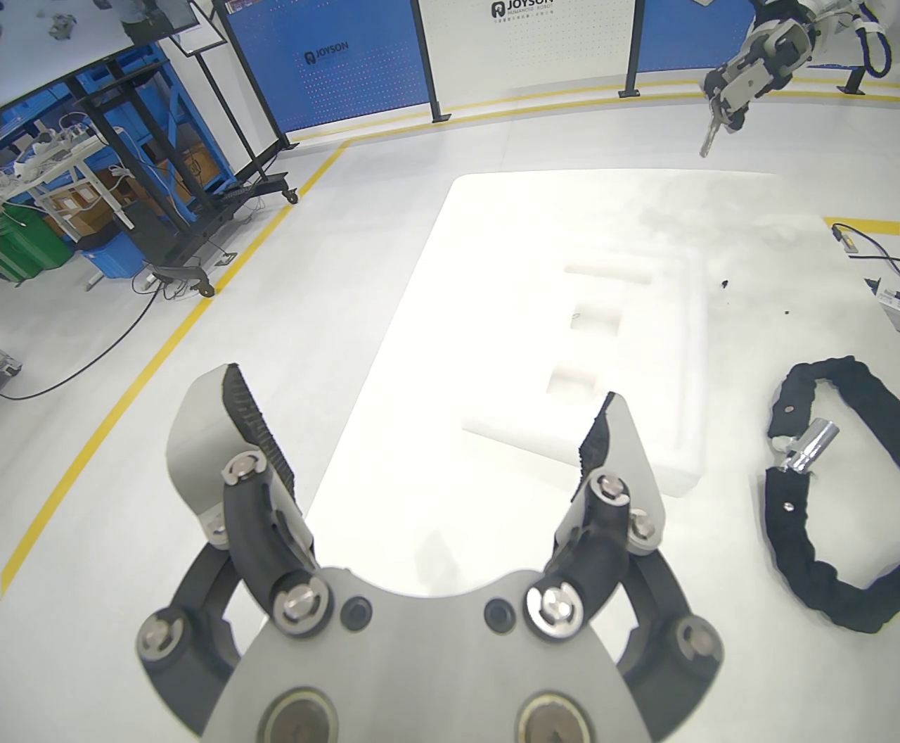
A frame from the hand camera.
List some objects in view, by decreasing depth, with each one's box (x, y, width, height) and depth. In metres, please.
- cardboard box: [157, 144, 63, 59], 2.447 m
- blue plastic bin: [84, 233, 62, 45], 2.154 m
- cardboard box: [66, 199, 49, 37], 2.083 m
- cardboard box: [115, 177, 50, 39], 2.060 m
- black monitor stand: [66, 55, 233, 224], 1.839 m
- white foam block: [430, 220, 277, 275], 0.369 m

